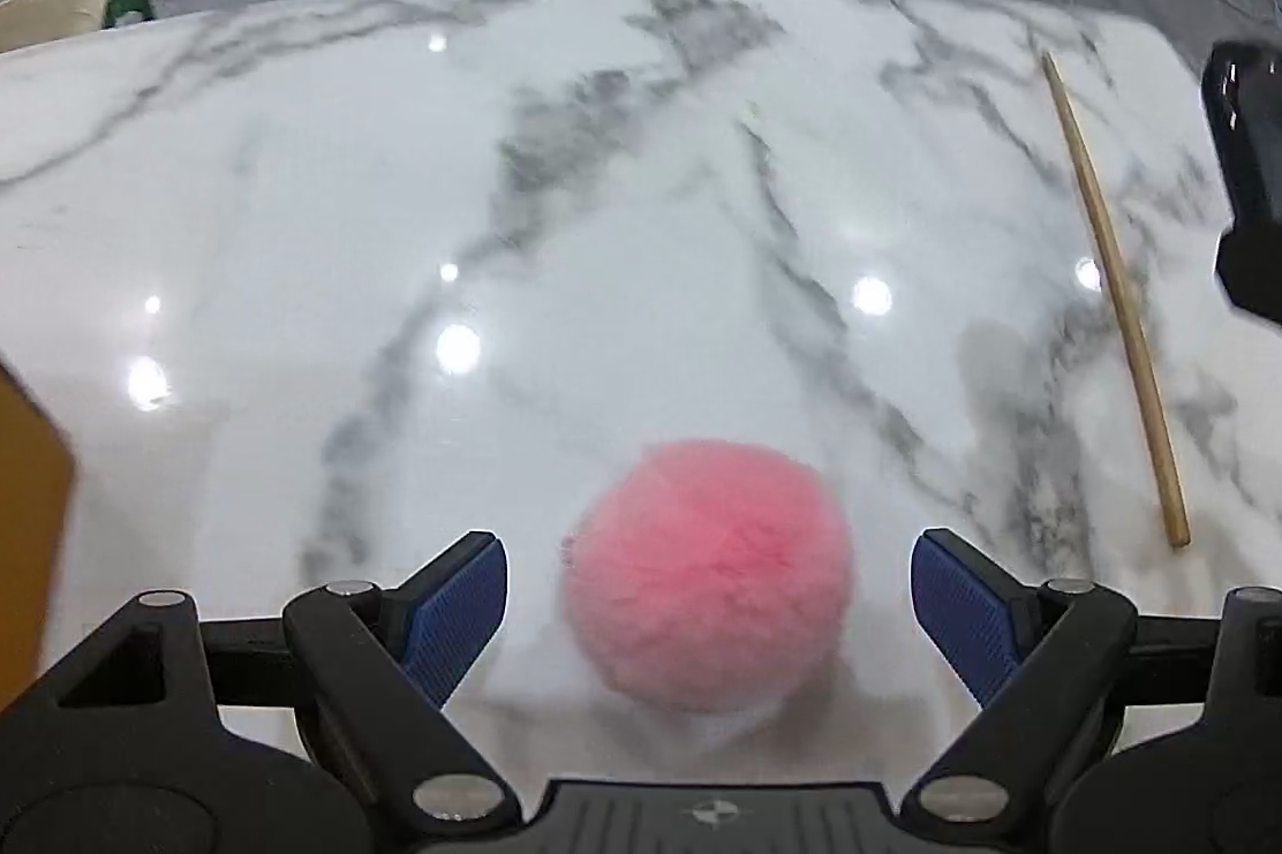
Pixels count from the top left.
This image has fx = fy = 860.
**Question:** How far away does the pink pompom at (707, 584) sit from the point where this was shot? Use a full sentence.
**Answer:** The pink pompom at (707, 584) has a depth from the camera of 16.3 centimetres.

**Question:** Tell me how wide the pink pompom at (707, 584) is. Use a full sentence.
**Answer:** A gripper closing on the pink pompom at (707, 584) needs an opening of about 6.2 centimetres.

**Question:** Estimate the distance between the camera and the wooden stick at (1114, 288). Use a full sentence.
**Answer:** In camera coordinates, the wooden stick at (1114, 288) has a depth of 28.9 centimetres.

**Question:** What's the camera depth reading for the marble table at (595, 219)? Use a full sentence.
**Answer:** From the lens, the marble table at (595, 219) is about 25.8 centimetres away.

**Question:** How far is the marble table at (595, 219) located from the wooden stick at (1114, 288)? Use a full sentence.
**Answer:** The distance of the marble table at (595, 219) from the wooden stick at (1114, 288) is about 18.5 centimetres.

